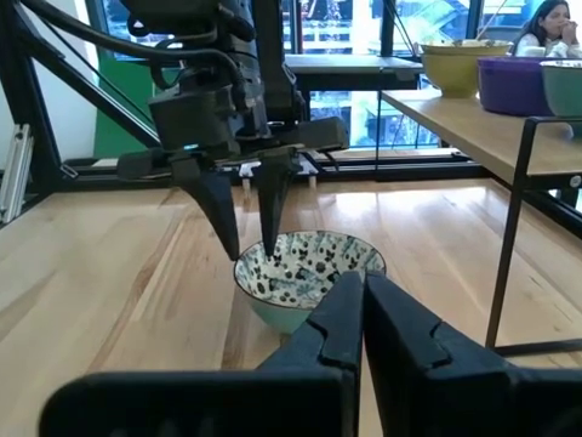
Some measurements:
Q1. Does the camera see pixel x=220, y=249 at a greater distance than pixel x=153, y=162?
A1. Yep

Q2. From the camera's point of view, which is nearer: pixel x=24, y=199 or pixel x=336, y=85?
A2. Pixel x=24, y=199

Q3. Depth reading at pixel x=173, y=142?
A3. Around 260 millimetres

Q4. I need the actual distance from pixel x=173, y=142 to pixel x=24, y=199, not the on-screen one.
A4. Around 464 millimetres

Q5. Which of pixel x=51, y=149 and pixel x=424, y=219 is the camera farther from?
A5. Pixel x=51, y=149

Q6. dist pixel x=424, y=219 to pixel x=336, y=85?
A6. Around 654 millimetres

